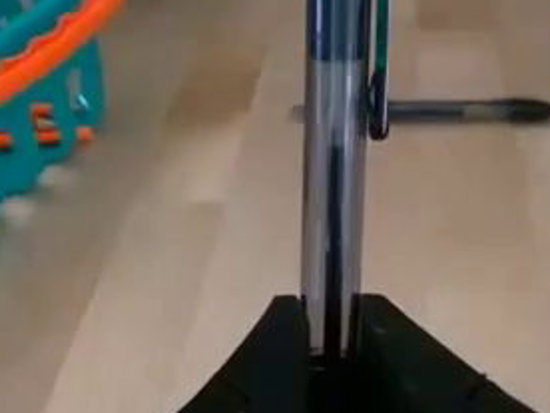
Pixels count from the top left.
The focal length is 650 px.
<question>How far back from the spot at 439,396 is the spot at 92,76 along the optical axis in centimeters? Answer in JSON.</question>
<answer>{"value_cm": 27}</answer>
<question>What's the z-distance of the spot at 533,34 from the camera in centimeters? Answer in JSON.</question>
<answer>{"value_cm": 39}</answer>
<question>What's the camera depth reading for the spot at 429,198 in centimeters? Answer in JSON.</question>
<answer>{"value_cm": 30}</answer>
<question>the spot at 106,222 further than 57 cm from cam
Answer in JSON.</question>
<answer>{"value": false}</answer>
